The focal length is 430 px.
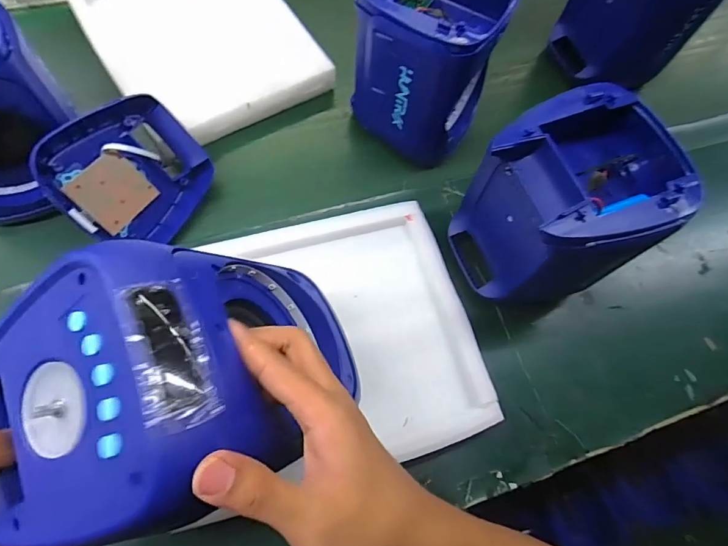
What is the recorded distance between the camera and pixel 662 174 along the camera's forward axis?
0.43 metres

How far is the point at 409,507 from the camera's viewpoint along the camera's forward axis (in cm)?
26.9

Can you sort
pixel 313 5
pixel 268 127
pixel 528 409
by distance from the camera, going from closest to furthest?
1. pixel 528 409
2. pixel 268 127
3. pixel 313 5

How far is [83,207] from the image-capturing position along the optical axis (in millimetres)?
507

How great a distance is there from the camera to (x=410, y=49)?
1.616 feet

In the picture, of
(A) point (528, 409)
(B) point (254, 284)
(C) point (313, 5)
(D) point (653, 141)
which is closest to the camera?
(B) point (254, 284)

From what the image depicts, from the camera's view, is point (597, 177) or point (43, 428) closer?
point (43, 428)

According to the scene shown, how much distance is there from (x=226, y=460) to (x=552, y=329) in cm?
48.3

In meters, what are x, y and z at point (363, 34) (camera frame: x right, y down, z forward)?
(-0.001, -0.293, 0.522)

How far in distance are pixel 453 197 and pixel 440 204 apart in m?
0.02

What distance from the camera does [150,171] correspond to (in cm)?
56.5

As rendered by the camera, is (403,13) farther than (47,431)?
Yes

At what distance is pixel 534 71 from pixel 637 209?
0.55 metres

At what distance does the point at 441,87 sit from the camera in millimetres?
522

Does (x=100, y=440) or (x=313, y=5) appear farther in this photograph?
(x=313, y=5)

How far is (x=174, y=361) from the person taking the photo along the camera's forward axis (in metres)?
0.23

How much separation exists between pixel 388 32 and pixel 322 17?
15.59 inches

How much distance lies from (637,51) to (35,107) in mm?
842

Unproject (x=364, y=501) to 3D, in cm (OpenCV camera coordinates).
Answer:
(0.0, 12.5, 24.3)

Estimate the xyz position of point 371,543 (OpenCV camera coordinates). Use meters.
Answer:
(0.004, 0.148, 0.243)

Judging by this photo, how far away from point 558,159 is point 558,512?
1.03 m

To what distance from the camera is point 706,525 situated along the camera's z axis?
113.1 cm

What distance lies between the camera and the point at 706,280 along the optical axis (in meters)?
0.65
